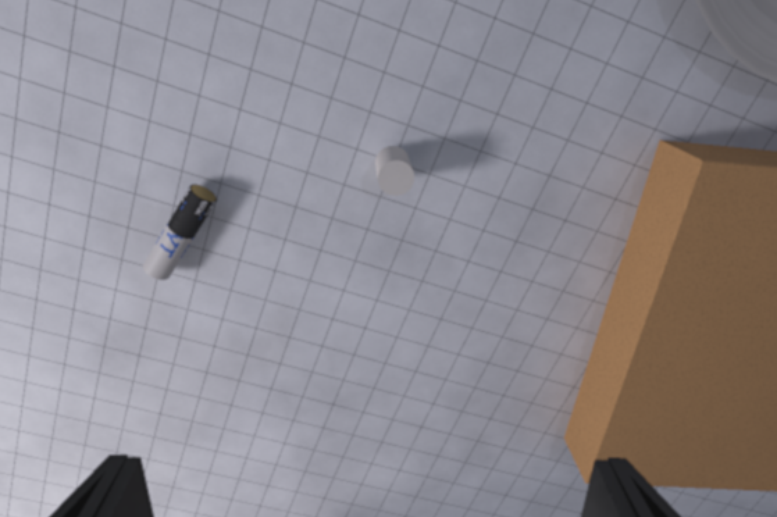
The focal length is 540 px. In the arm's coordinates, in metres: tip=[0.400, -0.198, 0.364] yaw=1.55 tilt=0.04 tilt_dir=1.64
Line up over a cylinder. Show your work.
Cylinder: at (394, 171)
Spot straight below the gripper: (354, 120)
Gap right in the image ≈ 0.022 m
Gap up in the image ≈ -0.023 m
Image right, in the arm's axes = (cos(yaw), sin(yaw)) = (cos(1.55), sin(1.55)) = (0.021, 1.000)
Image up, in the arm's axes = (-sin(yaw), cos(yaw)) = (-1.000, 0.021)
Move = gap right · image right + gap up · image up = 0.022 · (0.021, 1.000) + (-0.023) · (-1.000, 0.021) = (0.023, 0.022) m
New position = tip + move = (0.400, -0.198) + (0.023, 0.022) = (0.423, -0.176) m
Length of the move = √(0.023² + 0.022²) = 0.032 m
Lined up already (within 0.02 m)? 0.032 ≥ 0.02, so no
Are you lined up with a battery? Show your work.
Battery: at (180, 232)
Spot straight below the gripper: (354, 120)
Gap right in the image ≈ -0.108 m
Gap up in the image ≈ -0.065 m
Image right, in the arm's axes = (cos(yaw), sin(yaw)) = (cos(1.55), sin(1.55)) = (0.021, 1.000)
Image up, in the arm's axes = (-sin(yaw), cos(yaw)) = (-1.000, 0.021)
Move = gap right · image right + gap up · image up = -0.108 · (0.021, 1.000) + (-0.065) · (-1.000, 0.021) = (0.063, -0.109) m
New position = tip + move = (0.400, -0.198) + (0.063, -0.109) = (0.463, -0.307) m
Length of the move = √(0.063² + (-0.109)²) = 0.126 m
Lined up (within 0.02 m)? 0.126 ≥ 0.02, so no
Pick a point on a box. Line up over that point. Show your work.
Box: at (712, 327)
Spot straight below the gripper: (354, 120)
Gap right in the image ≈ 0.227 m
Gap up in the image ≈ -0.121 m
Image right, in the arm's axes = (cos(yaw), sin(yaw)) = (cos(1.55), sin(1.55)) = (0.021, 1.000)
Image up, in the arm's axes = (-sin(yaw), cos(yaw)) = (-1.000, 0.021)
Move = gap right · image right + gap up · image up = 0.227 · (0.021, 1.000) + (-0.121) · (-1.000, 0.021) = (0.126, 0.224) m
New position = tip + move = (0.400, -0.198) + (0.126, 0.224) = (0.526, 0.026) m
Length of the move = √(0.126² + 0.224²) = 0.257 m
Lined up already (within 0.02 m)? 0.257 ≥ 0.02, so no
